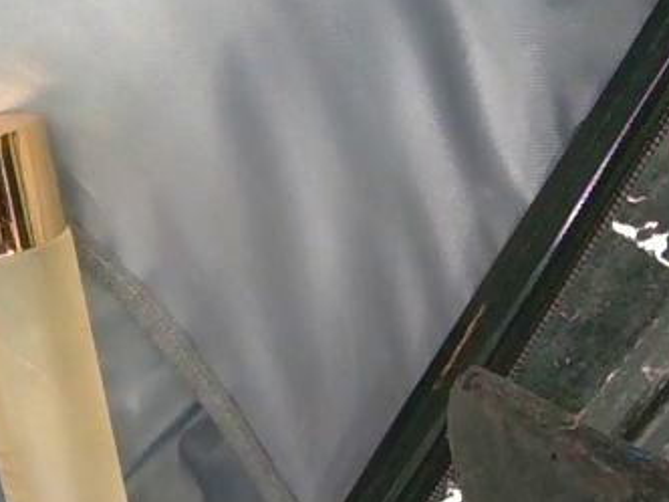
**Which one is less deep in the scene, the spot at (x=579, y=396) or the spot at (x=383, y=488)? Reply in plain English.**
Between the spot at (x=383, y=488) and the spot at (x=579, y=396), the nearer to the camera turns out to be the spot at (x=383, y=488).

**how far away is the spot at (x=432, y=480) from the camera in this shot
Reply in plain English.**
From the viewpoint of this photo, the spot at (x=432, y=480) is 241 millimetres away.

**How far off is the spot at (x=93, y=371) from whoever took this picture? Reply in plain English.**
Seen from the camera, the spot at (x=93, y=371) lies at a depth of 293 millimetres.

